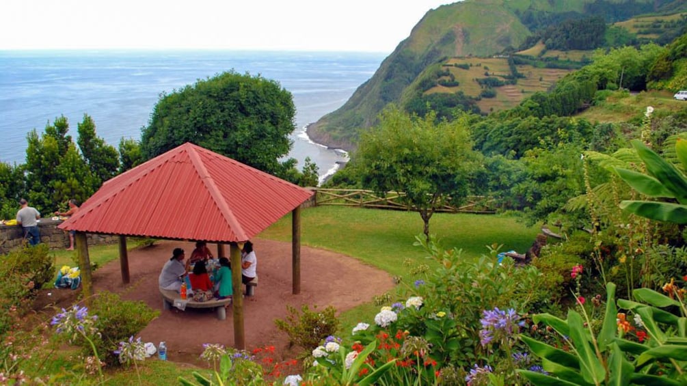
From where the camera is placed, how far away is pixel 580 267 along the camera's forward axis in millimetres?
5402

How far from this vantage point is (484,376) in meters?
3.49

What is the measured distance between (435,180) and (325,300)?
289 inches

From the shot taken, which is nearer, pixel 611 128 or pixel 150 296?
pixel 150 296

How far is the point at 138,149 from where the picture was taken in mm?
24922

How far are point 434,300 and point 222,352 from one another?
2.15 m

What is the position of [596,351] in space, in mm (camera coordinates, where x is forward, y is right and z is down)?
(2643, 1325, 831)

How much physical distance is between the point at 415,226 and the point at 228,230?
13464 mm

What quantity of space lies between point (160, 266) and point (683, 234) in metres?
11.8

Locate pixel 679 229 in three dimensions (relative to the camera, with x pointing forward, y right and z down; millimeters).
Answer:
(8062, 5366, 590)

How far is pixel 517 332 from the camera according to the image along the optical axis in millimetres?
4070

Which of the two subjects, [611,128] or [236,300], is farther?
[611,128]

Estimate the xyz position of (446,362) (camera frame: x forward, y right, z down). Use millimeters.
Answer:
(4902, 997, 1648)

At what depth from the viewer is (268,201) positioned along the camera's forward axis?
10648 millimetres

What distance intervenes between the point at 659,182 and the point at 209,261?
10.4 meters

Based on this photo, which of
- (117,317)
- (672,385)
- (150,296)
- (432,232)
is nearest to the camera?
(672,385)

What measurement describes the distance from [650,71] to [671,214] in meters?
64.8

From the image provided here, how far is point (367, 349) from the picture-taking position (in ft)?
10.6

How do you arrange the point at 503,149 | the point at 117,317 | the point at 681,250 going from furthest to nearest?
1. the point at 503,149
2. the point at 117,317
3. the point at 681,250

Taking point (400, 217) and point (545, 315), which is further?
point (400, 217)

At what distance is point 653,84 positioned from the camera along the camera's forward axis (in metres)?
54.9

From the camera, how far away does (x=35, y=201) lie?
864 inches

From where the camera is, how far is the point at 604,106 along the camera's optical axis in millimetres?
48750
